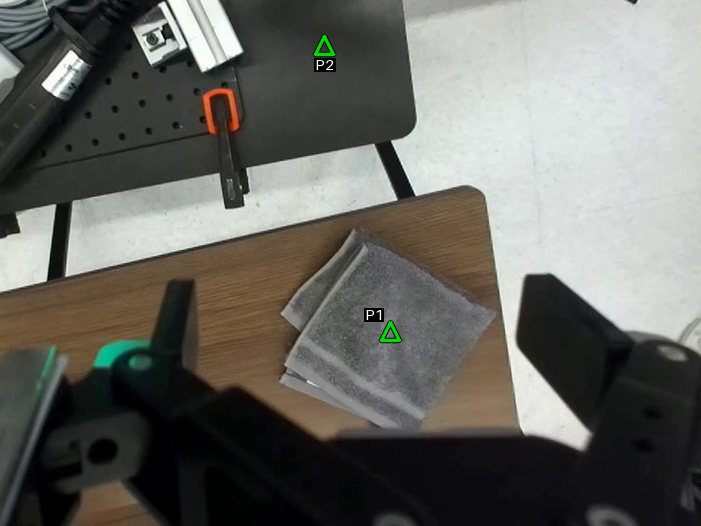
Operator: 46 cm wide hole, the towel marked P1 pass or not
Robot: yes
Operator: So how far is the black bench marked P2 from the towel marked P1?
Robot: 30.6 cm
